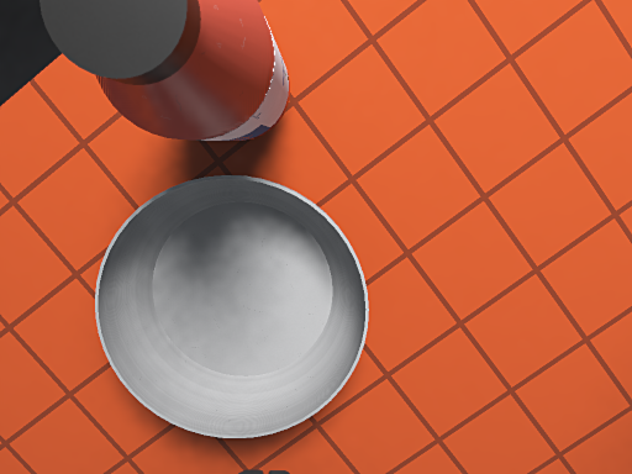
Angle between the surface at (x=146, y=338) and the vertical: 33°
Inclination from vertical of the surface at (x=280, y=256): 90°
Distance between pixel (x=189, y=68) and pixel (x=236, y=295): 177 millimetres
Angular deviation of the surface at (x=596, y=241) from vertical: 90°
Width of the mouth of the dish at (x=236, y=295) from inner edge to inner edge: 128 millimetres
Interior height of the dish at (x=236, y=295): 37 millimetres
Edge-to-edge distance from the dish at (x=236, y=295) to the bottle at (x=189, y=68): 16 millimetres
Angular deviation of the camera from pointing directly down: 10°
